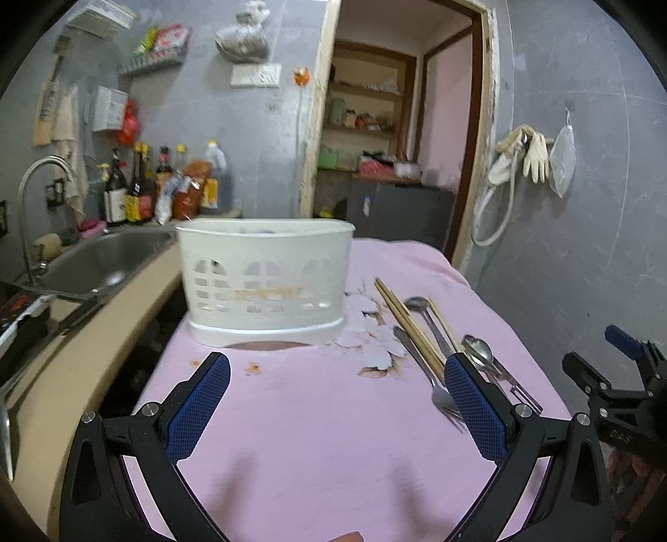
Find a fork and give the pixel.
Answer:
(442,396)

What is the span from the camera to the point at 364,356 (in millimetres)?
272

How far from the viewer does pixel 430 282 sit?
47.0 centimetres

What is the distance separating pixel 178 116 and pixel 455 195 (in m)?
1.43

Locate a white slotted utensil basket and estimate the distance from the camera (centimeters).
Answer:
[267, 275], 23.5 centimeters

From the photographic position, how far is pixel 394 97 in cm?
176.4

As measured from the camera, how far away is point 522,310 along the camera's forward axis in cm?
79.3

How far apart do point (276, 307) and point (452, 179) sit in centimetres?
148.6

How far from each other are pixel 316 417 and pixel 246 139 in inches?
33.81

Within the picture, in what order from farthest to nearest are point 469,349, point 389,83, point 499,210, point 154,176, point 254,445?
1. point 389,83
2. point 499,210
3. point 154,176
4. point 469,349
5. point 254,445

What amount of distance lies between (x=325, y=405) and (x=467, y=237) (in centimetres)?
104.9

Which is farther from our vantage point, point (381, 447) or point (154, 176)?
point (154, 176)

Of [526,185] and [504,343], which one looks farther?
[526,185]

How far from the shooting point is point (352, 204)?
158.1 cm

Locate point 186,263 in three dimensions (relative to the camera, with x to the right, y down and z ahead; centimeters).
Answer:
(-14.8, -1.8, 22.5)

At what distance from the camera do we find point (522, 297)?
0.80 metres

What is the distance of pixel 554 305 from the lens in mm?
638

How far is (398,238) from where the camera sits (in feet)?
4.50

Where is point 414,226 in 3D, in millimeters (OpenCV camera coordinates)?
(441, -307, 1355)

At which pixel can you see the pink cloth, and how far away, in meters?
(317, 425), 0.191 meters

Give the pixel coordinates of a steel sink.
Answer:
[104, 259]
